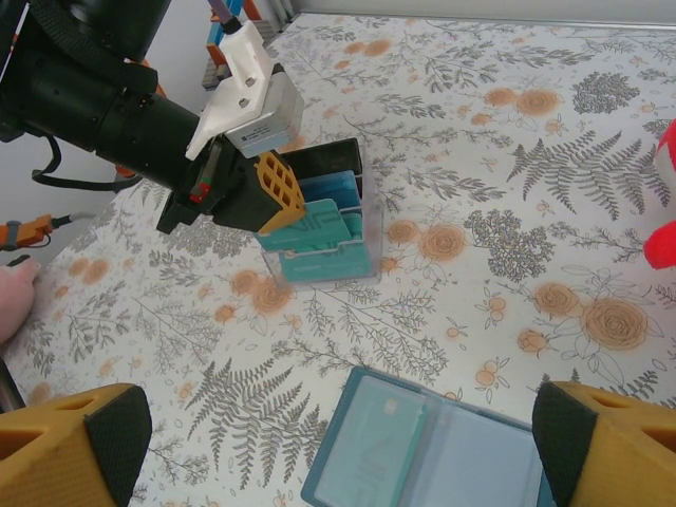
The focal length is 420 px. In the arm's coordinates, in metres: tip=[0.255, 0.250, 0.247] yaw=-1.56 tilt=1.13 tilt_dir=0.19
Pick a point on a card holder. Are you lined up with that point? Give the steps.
Card holder: pixel (423, 455)
Going straight down, the gripper lands at: (466, 504)
Offset right in the picture ≈ -0.023 m
Offset up in the picture ≈ 0.029 m
Picture right, in the arm's axes = (cos(yaw), sin(yaw)) = (cos(-1.56), sin(-1.56)) = (0.011, -1.000)
Picture up, in the arm's axes = (-sin(yaw), cos(yaw)) = (1.000, 0.011)
Move = offset right × picture right + offset up × picture up = -0.023 × (0.011, -1.000) + 0.029 × (1.000, 0.011) = (0.029, 0.023) m
New position = tip + move = (0.255, 0.250) + (0.029, 0.023) = (0.284, 0.273) m
Distance to move = √(0.029² + 0.023²) = 0.037 m
Lined up (within 0.02 m)? 0.037 ≥ 0.02, so no
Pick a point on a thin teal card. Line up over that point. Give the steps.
Thin teal card: pixel (318, 226)
Going straight down, the gripper lands at: (466, 504)
Offset right in the picture ≈ -0.082 m
Offset up in the picture ≈ 0.208 m
Picture right, in the arm's axes = (cos(yaw), sin(yaw)) = (cos(-1.56), sin(-1.56)) = (0.011, -1.000)
Picture up, in the arm's axes = (-sin(yaw), cos(yaw)) = (1.000, 0.011)
Move = offset right × picture right + offset up × picture up = -0.082 × (0.011, -1.000) + 0.208 × (1.000, 0.011) = (0.207, 0.084) m
New position = tip + move = (0.255, 0.250) + (0.207, 0.084) = (0.462, 0.334) m
Distance to move = √(0.207² + 0.084²) = 0.223 m
Lined up to begin with (within 0.02 m)? 0.223 ≥ 0.02, so no
